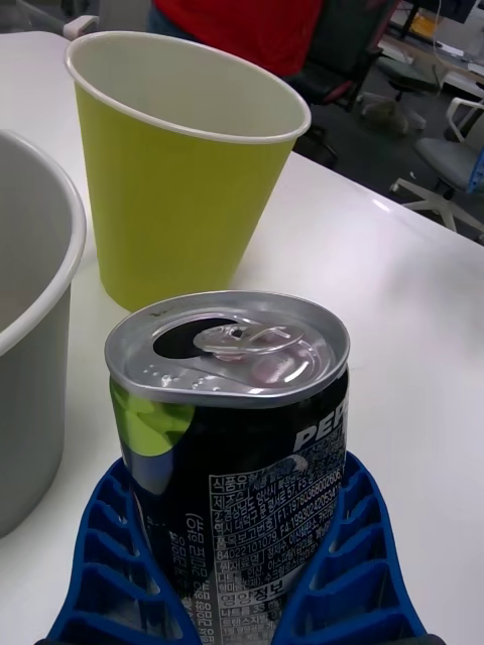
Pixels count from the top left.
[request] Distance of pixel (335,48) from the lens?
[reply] About 225.8 centimetres.
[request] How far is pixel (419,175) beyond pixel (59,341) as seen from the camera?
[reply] About 288.4 centimetres.
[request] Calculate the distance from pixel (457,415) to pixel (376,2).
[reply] About 245.1 centimetres.
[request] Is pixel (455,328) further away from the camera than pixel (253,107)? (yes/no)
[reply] Yes.
